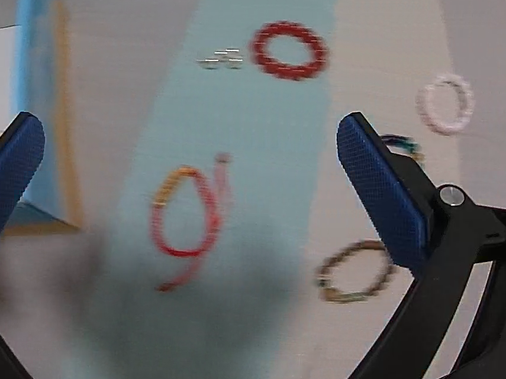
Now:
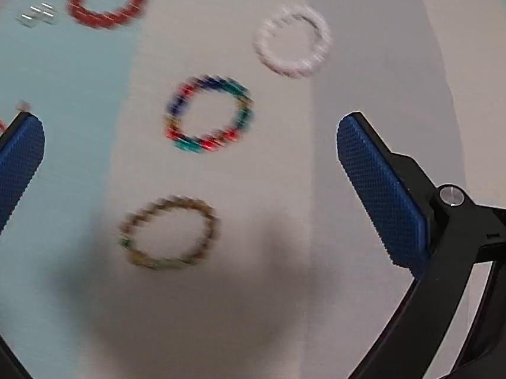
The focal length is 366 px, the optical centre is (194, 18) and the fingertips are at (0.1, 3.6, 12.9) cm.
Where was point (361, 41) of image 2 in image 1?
[491, 106]
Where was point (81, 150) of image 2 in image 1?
[285, 200]
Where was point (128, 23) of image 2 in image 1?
[313, 76]
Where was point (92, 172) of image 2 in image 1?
[295, 221]
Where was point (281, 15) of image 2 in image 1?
[437, 80]
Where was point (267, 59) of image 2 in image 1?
[430, 120]
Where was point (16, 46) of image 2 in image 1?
[203, 91]
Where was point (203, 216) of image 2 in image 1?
[383, 255]
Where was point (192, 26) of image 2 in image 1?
[369, 85]
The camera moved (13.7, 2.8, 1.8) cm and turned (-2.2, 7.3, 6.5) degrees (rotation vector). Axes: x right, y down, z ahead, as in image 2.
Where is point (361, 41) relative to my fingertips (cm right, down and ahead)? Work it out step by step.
In image 1: (491, 106)
Lens distortion: too large to triangulate
Depth by eye ~ 32.1 cm
Right of the camera ~ 15.9 cm
Down from the camera ~ 2.3 cm
From the fingertips = (right, down, depth) - fingertips = (15.9, 2.3, 32.1) - (0.1, 3.6, 12.9) = (15.8, -1.3, 19.2) cm
If I closed now, would that point be between the fingertips? no
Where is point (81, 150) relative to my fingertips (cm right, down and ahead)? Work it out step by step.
In image 1: (285, 200)
Lens distortion: too large to triangulate
Depth by eye ~ 25.3 cm
Right of the camera ~ -8.5 cm
Down from the camera ~ 10.0 cm
From the fingertips = (right, down, depth) - fingertips = (-8.5, 10.0, 25.3) - (0.1, 3.6, 12.9) = (-8.6, 6.4, 12.4) cm
If I closed now, would that point be between the fingertips? no
